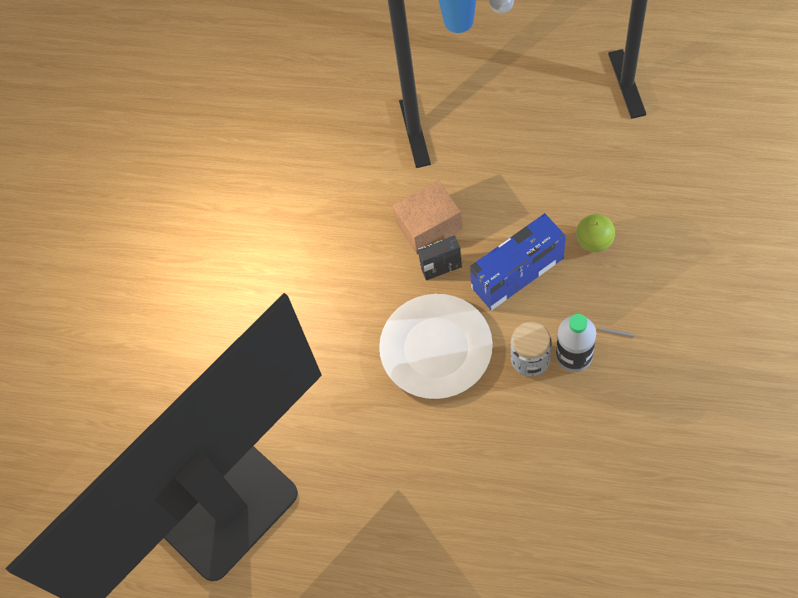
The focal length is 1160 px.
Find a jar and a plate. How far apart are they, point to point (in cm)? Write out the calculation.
Jar: pixel (530, 349), depth ≈ 198.9 cm
Plate: pixel (435, 345), depth ≈ 210.9 cm
Offset in the image plane ≈ 15.9 cm
Depth offset = 210.9 - 198.9 = 12.0 cm
Total distance = sqrt(offset in the image plane^2 + depth offset^2) = sqrt(15.9^2 + 12.0^2) = 19.9 cm
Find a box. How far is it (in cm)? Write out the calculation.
Location: (518, 262)
Opposite edges: (475, 291), (560, 230)
Apparent size = sqrt((560 - 475)^2 + (291 - 230)^2) = 105 px
Actual size ≈ 18.9 cm
Distance from the camera = focal length * actual size / apparent size = 1160 * 18.9 / 105 = 208.8 cm
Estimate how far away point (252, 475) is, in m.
2.03
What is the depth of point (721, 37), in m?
2.33
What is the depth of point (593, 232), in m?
2.11
